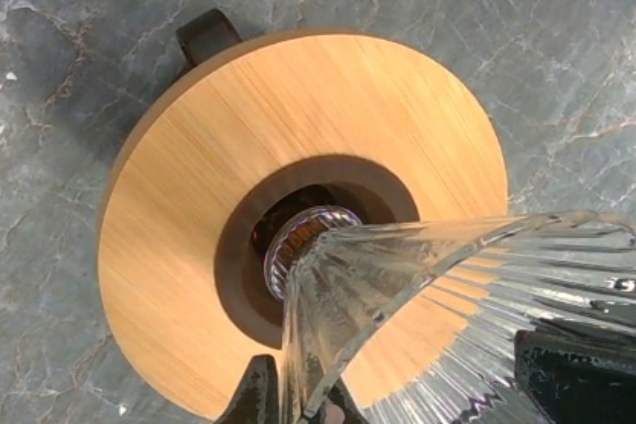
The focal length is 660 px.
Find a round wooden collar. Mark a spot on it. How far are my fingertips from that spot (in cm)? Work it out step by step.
Where the fingertips would meet: pixel (293, 365), depth ~ 14.9 cm
Round wooden collar: pixel (307, 104), depth ~ 16.1 cm
Forward = object depth - fingertip depth = 16.1 - 14.9 = 1.2 cm
Right of the fingertips ~ 0.3 cm
Down from the fingertips ~ -6.2 cm
Distance = sqrt(forward**2 + right**2 + down**2) = sqrt(1.2**2 + 0.3**2 + (-6.2)**2) = 6.3 cm
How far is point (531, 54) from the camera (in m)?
0.284
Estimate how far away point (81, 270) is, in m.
0.264
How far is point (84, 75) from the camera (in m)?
0.230
